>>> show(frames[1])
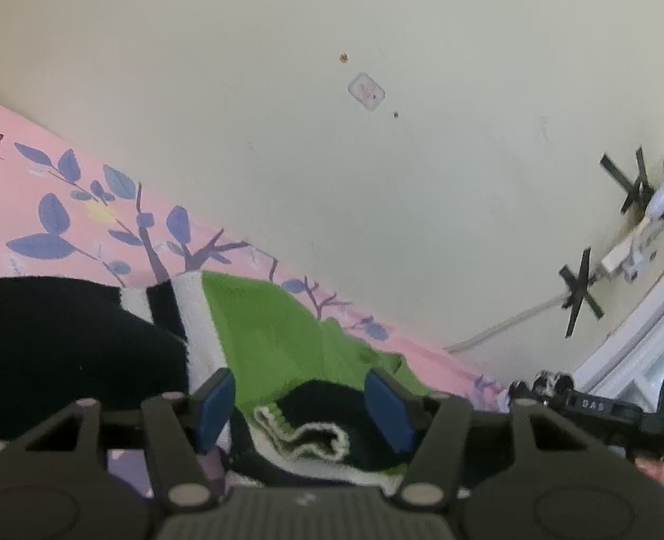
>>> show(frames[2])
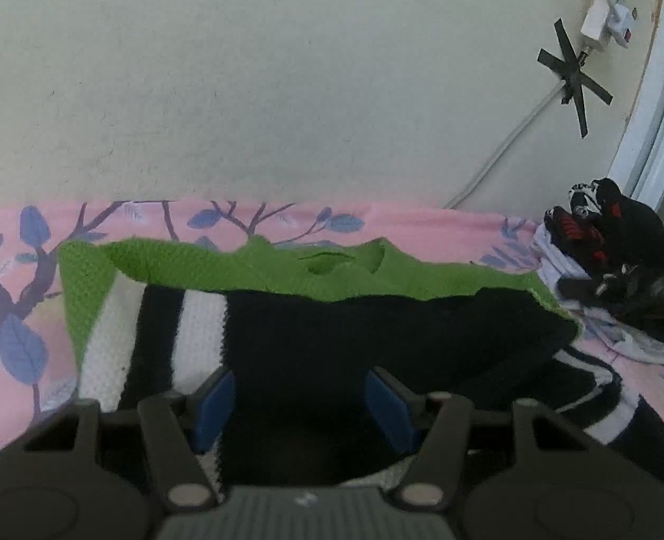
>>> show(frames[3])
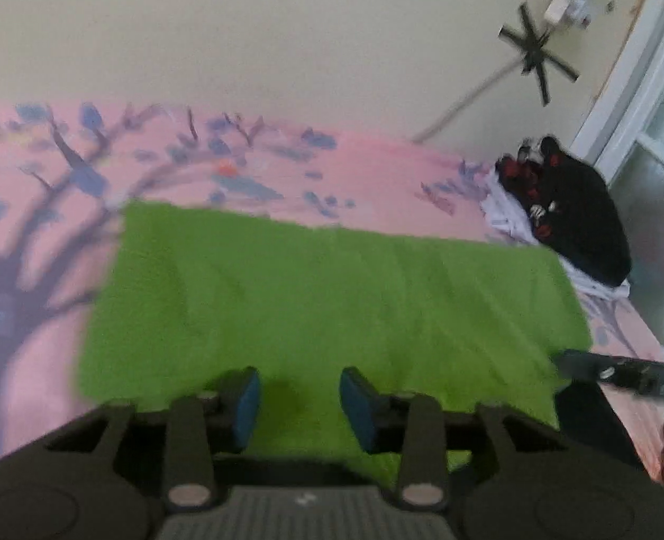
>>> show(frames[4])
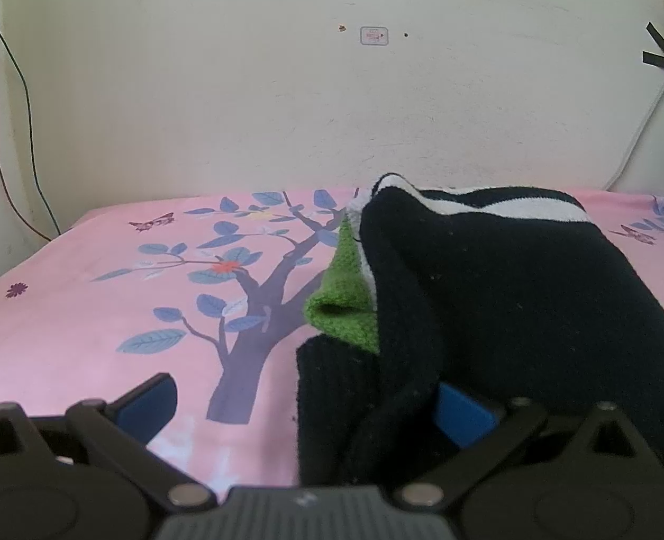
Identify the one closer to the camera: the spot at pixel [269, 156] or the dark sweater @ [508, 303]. the dark sweater @ [508, 303]
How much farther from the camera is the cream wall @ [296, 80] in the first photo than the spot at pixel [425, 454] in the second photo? 25.6 centimeters
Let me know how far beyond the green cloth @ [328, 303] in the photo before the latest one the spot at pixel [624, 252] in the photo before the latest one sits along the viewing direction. approximately 21.7 centimeters
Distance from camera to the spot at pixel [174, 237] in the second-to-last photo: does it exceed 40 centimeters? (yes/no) no
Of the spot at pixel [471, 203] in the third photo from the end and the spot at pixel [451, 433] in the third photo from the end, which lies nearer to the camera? the spot at pixel [451, 433] in the third photo from the end
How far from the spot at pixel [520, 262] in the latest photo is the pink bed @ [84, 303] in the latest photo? approximately 30.0 centimeters
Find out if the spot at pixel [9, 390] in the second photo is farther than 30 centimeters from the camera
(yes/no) no
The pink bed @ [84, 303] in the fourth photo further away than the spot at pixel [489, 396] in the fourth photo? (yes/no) yes
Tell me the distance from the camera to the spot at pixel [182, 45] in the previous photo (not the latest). approximately 34.5 centimeters
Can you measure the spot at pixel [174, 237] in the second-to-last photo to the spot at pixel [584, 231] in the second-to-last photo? approximately 45.0 centimeters
